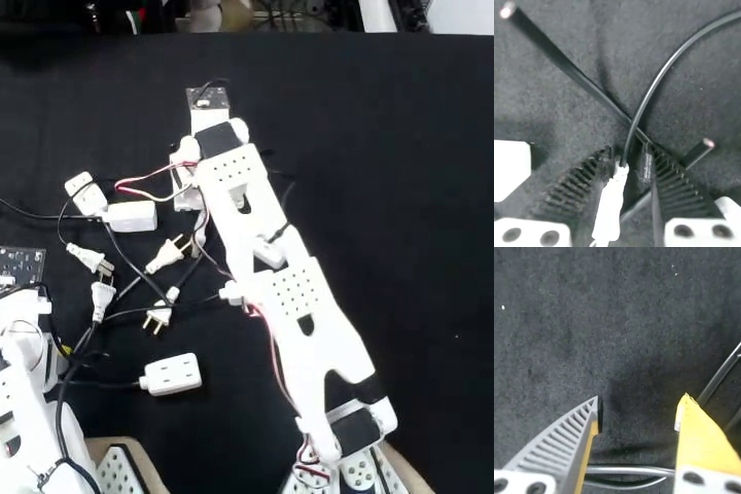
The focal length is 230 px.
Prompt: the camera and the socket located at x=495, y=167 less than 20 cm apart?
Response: Yes.

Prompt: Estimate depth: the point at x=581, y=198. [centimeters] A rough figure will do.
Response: 9 cm.

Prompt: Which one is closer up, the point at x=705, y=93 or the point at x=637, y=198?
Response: The point at x=705, y=93.

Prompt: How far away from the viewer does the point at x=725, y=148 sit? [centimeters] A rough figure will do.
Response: 11 cm.

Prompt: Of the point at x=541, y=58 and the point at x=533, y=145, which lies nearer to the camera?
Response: The point at x=541, y=58.

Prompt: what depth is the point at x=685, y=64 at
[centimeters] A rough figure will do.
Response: 10 cm.

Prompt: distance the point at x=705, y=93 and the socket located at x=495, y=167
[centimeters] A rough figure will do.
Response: 10 cm.

